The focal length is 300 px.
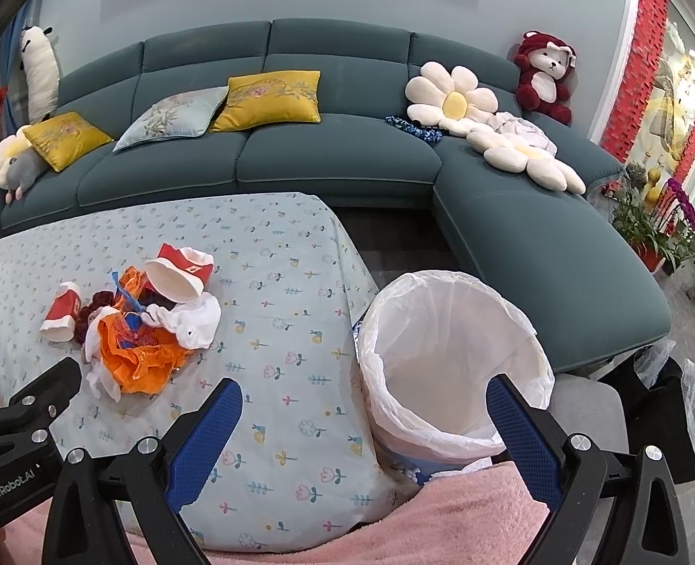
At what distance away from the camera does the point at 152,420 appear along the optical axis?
0.827ft

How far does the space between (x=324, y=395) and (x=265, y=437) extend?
77mm

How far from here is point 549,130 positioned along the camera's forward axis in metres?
1.218

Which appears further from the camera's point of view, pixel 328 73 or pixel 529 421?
pixel 328 73

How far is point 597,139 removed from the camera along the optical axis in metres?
1.137

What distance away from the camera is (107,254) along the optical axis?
428 millimetres

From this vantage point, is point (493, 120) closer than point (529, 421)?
No

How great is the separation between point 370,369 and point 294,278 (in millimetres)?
184

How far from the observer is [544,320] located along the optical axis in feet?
1.705

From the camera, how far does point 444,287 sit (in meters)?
0.419

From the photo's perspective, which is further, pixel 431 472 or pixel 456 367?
pixel 456 367

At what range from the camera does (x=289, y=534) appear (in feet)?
0.642

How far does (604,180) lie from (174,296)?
5.418 feet

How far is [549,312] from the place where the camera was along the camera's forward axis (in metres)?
0.520

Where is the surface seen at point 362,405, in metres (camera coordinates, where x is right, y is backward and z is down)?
(0.015, -0.296, 0.128)

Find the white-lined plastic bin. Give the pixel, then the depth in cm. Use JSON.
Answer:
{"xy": [454, 354], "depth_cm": 48.4}

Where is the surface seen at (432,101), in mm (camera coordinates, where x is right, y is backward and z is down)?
(393, -1231, -880)

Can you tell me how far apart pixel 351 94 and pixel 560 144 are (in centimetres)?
108.3
